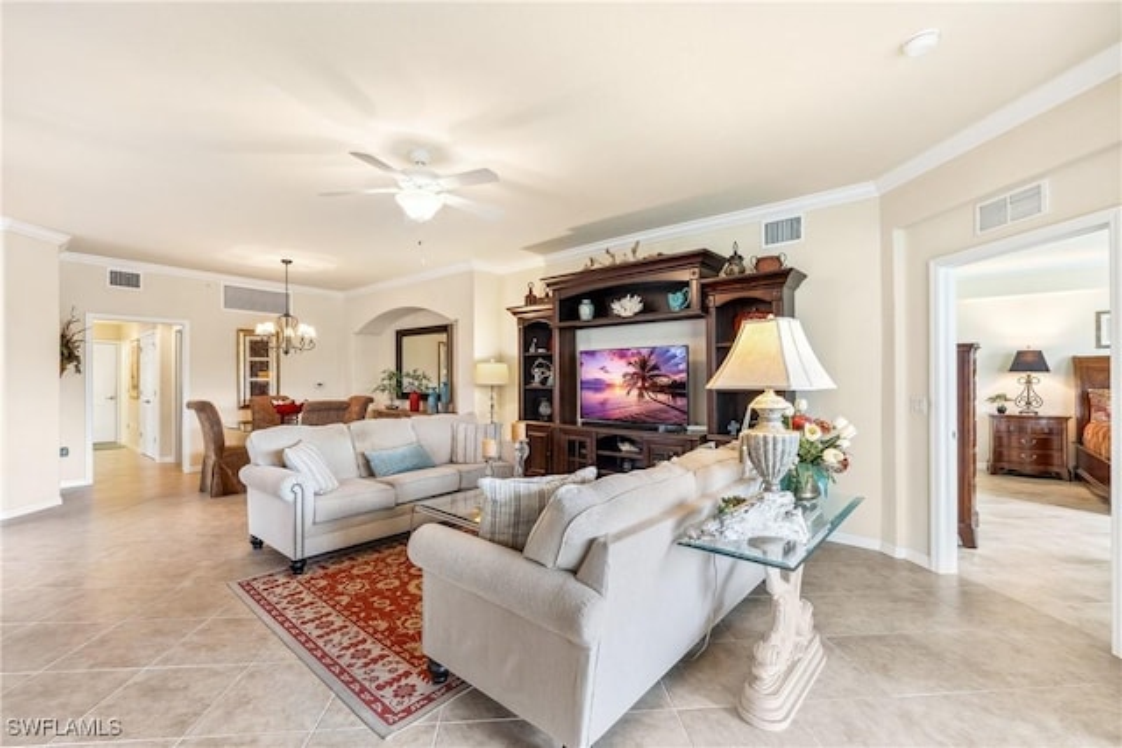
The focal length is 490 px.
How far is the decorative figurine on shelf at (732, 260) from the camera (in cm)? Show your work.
Edge pixels: (737, 242), (723, 276)
Actual size ≈ 30.1 cm
Size in the image = √((737 - 723)² + (276 - 242)²) = 37 px
Depth = focal length × actual size / size in the image = 490 × 30.1 / 37 = 398.6 cm
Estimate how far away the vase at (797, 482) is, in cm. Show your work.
Edge pixels: (781, 482), (830, 482)
Actual size ≈ 23.7 cm
Size in the image = 830 - 781 = 49 px
Depth = focal length × actual size / size in the image = 490 × 23.7 / 49 = 237.0 cm
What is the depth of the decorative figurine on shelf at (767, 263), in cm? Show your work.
Edge pixels: (753, 265), (785, 261)
Actual size ≈ 25.5 cm
Size in the image = √((785 - 753)² + (265 - 261)²) = 32 px
Depth = focal length × actual size / size in the image = 490 × 25.5 / 32 = 390.5 cm
